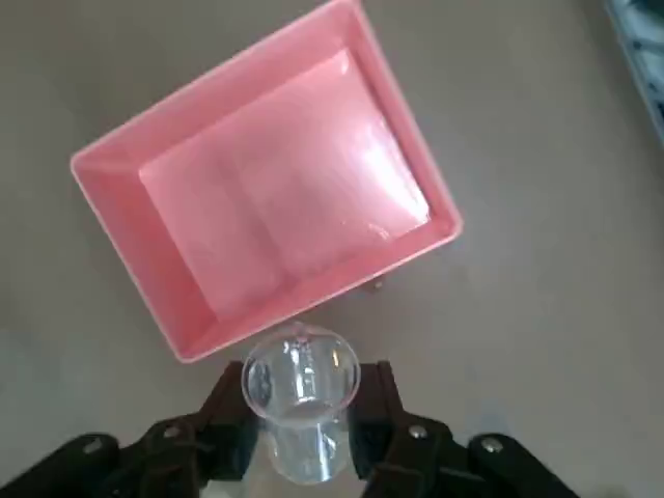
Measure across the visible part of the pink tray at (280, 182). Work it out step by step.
Physical size: about 24.1 cm
Edge pixels: (209, 73), (321, 301)
Size in pixels = sqrt((321 - 209)^2 + (301 - 73)^2) = 254 px
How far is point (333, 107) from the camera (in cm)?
46.5
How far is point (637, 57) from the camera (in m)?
0.433
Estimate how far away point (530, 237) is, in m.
0.472
